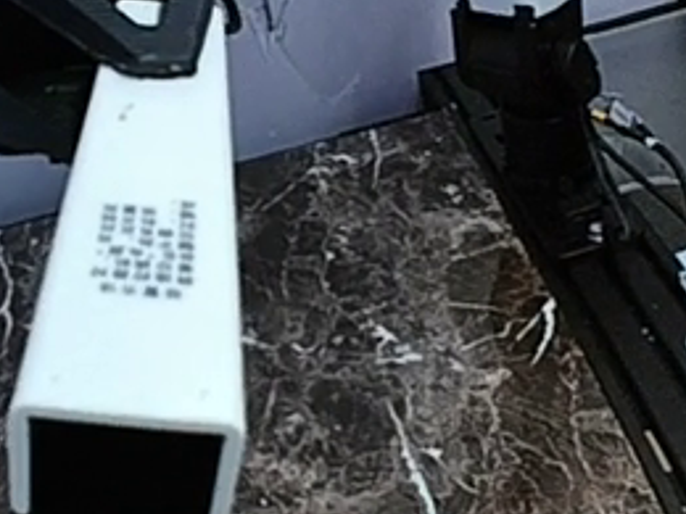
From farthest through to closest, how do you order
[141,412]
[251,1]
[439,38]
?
[439,38]
[251,1]
[141,412]

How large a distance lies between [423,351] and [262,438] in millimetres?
111

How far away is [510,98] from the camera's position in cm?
58.9

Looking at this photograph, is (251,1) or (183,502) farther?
(251,1)

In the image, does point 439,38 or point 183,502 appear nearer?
point 183,502

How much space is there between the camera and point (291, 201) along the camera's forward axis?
0.713 m

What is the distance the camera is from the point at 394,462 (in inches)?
19.29

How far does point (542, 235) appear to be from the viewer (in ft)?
1.990

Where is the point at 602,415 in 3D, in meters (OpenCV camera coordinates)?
(0.145, 0.087, 0.485)

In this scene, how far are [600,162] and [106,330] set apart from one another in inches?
22.18

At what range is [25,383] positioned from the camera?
4.21 inches

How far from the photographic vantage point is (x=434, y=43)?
0.833m

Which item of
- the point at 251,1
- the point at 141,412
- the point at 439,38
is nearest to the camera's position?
the point at 141,412

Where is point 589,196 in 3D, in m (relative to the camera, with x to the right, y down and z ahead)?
(0.174, -0.040, 0.623)

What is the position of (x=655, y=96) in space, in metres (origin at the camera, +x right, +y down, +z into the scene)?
(0.265, -0.127, 0.722)

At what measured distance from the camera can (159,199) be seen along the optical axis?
0.146 metres

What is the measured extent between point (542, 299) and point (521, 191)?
10.7 centimetres

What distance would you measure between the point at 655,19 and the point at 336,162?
1.168 ft

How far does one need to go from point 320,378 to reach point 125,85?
39.1cm

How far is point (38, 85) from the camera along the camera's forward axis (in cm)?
25.1

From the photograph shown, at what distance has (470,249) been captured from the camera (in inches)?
24.51

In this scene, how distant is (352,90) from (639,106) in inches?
10.70
